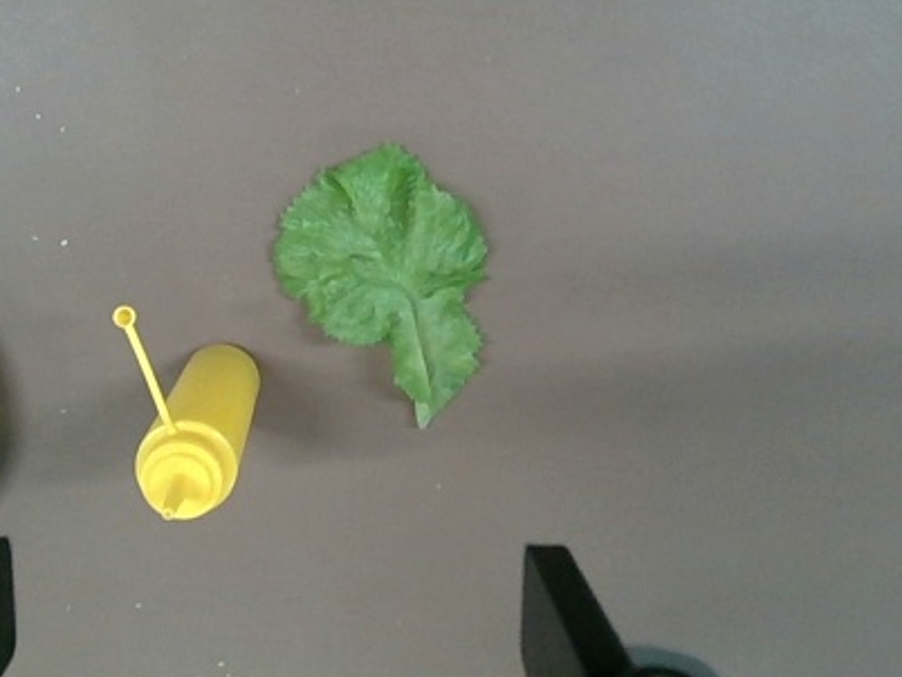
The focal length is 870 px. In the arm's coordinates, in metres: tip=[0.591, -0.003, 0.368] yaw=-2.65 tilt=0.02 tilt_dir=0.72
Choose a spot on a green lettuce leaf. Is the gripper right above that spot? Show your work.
Green lettuce leaf: pixel (384, 263)
Going straight down, the gripper lands at: (319, 275)
Error right in the image ≈ 0.039 m
Error up in the image ≈ 0.007 m
Image right, in the arm's axes = (cos(yaw), sin(yaw)) = (cos(-2.65), sin(-2.65)) = (-0.882, -0.472)
Image up, in the arm's axes = (-sin(yaw), cos(yaw)) = (0.472, -0.882)
Move = error right * image right + error up * image up = 0.039 * (-0.882, -0.472) + 0.007 * (0.472, -0.882) = (-0.031, -0.025) m
New position = tip + move = (0.591, -0.003) + (-0.031, -0.025) = (0.560, -0.028) m
Distance to move = sqrt((-0.031)^2 + (-0.025)^2) = 0.040 m
Lined up (within 0.02 m)? 0.040 >= 0.02, so no
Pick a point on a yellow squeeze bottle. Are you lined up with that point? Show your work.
Yellow squeeze bottle: pixel (196, 429)
Going straight down, the gripper lands at: (319, 275)
Error right in the image ≈ -0.056 m
Error up in the image ≈ -0.053 m
Image right, in the arm's axes = (cos(yaw), sin(yaw)) = (cos(-2.65), sin(-2.65)) = (-0.882, -0.472)
Image up, in the arm's axes = (-sin(yaw), cos(yaw)) = (0.472, -0.882)
Move = error right * image right + error up * image up = -0.056 * (-0.882, -0.472) + (-0.053) * (0.472, -0.882) = (0.024, 0.073) m
New position = tip + move = (0.591, -0.003) + (0.024, 0.073) = (0.615, 0.070) m
Distance to move = sqrt(0.024^2 + 0.073^2) = 0.077 m
Lined up (within 0.02 m)? 0.077 >= 0.02, so no
